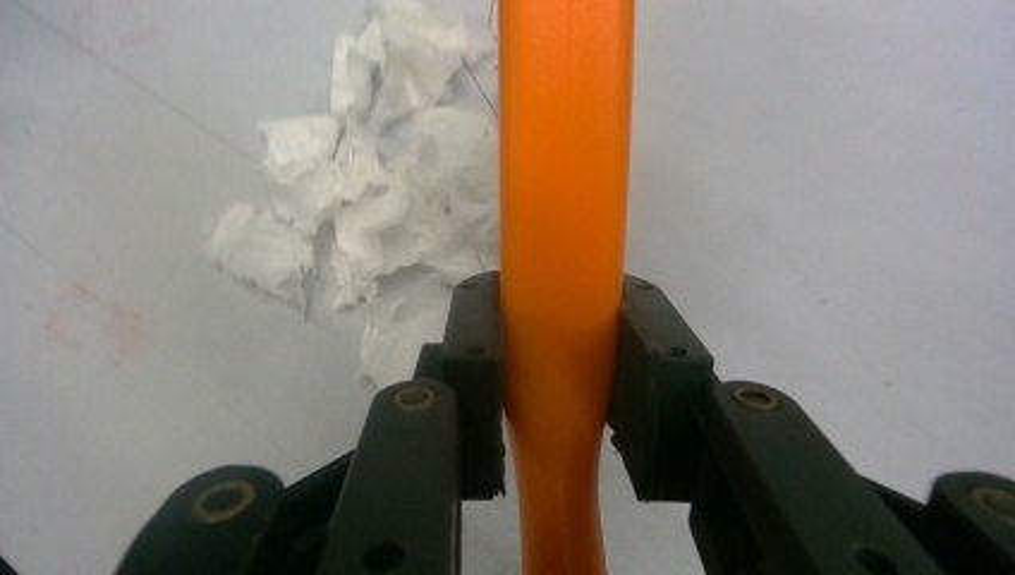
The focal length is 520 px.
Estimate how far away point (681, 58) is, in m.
0.21
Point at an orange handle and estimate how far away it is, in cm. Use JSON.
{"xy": [566, 37], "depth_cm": 7.9}
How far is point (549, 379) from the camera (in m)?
0.09
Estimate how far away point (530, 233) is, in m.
0.09
